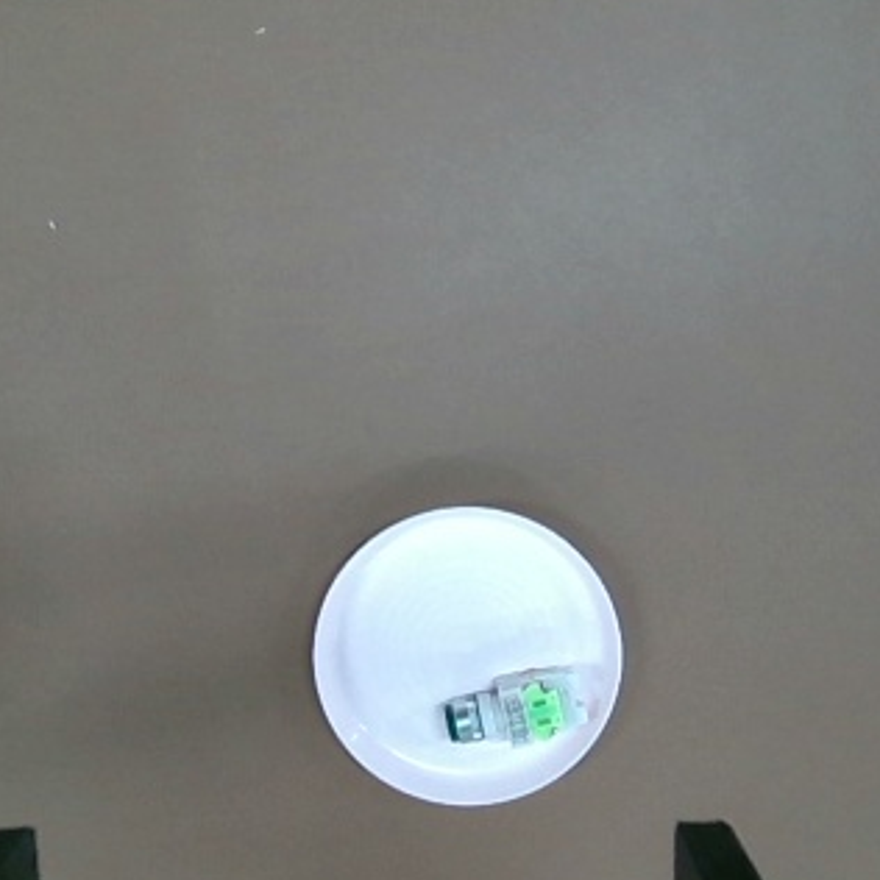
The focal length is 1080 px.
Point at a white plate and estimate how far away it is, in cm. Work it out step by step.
Pixel: (458, 600)
Opposite edges: (316, 655), (622, 655)
Span in the image = 622 - 316 = 306 px
Real span ≈ 18.4 cm
Depth = focal length * real span / span in the image = 1080 * 18.4 / 306 = 64.9 cm
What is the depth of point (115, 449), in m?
0.65
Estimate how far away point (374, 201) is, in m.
0.63
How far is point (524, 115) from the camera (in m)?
0.62
